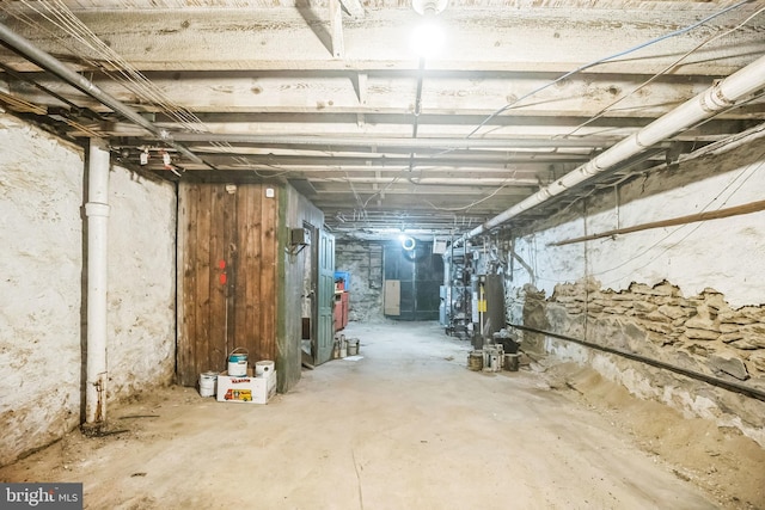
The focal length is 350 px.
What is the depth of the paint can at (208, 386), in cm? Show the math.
Edge pixels: (208, 371), (208, 397)
Actual size ≈ 26.7 cm
Size in pixels = 397 − 371 = 26 px
Distance from the camera = focal length × actual size / size in pixels = 350 × 26.7 / 26 = 359.4 cm
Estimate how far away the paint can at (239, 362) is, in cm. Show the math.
Edge pixels: (237, 347), (237, 377)
Actual size ≈ 29.8 cm
Size in pixels = 377 − 347 = 30 px
Distance from the camera = focal length × actual size / size in pixels = 350 × 29.8 / 30 = 347.7 cm
